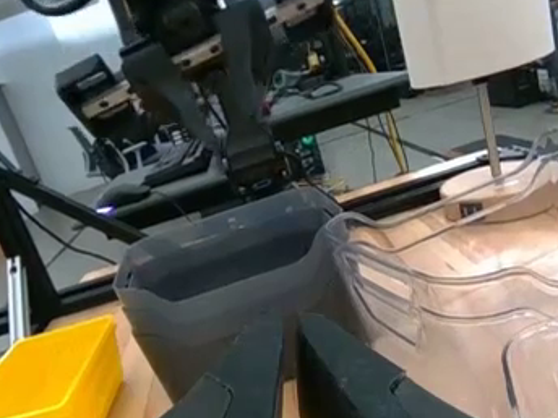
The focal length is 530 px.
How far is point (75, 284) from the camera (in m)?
0.848
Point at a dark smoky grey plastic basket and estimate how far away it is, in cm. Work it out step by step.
Pixel: (252, 281)
Opposite edges: (133, 333), (335, 266)
Apparent size = sqrt((335 - 133)^2 + (333 - 266)^2) = 213 px
True size ≈ 17.2 cm
Depth = focal length * true size / apparent size = 530 * 17.2 / 213 = 42.8 cm
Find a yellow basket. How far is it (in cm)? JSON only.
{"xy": [49, 358], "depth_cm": 54.2}
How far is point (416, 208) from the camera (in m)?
0.751
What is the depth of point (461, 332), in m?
0.436
